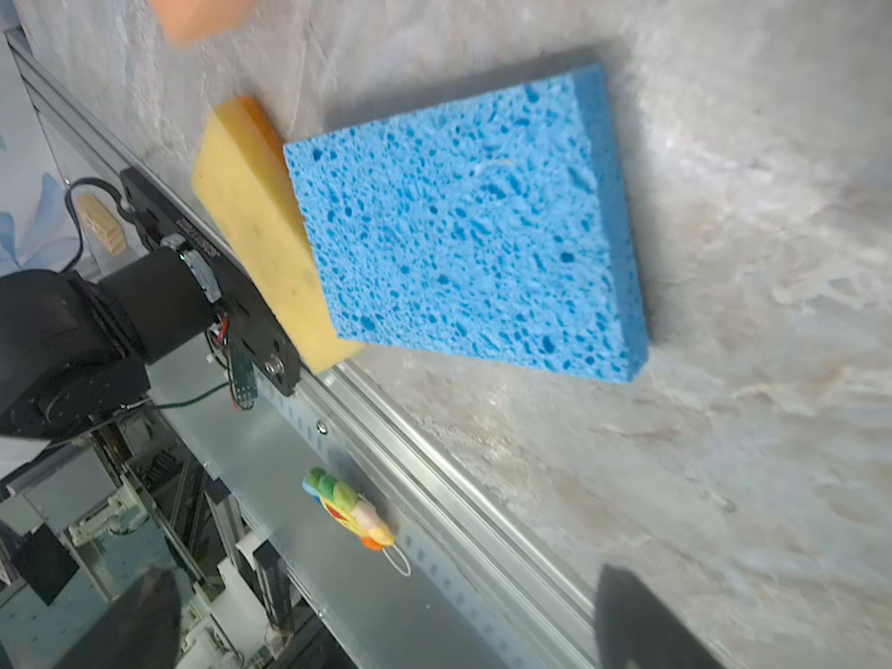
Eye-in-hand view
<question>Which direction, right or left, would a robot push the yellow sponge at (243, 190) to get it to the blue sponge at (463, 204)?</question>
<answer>right</answer>
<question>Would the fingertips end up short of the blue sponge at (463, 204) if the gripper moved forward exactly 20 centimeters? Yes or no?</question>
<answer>no</answer>
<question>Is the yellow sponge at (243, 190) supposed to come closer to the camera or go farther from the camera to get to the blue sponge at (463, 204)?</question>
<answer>closer</answer>
